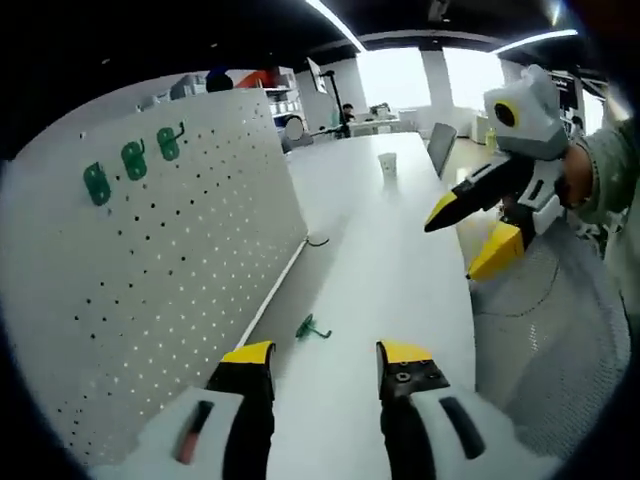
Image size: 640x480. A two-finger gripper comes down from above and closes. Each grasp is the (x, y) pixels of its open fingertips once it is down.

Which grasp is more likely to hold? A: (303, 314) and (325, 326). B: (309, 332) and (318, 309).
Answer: A

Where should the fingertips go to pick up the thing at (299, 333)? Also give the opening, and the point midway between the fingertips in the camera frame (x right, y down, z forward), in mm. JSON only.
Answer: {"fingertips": [[287, 331], [329, 323]], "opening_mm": 68, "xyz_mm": [-23, 129, 310]}

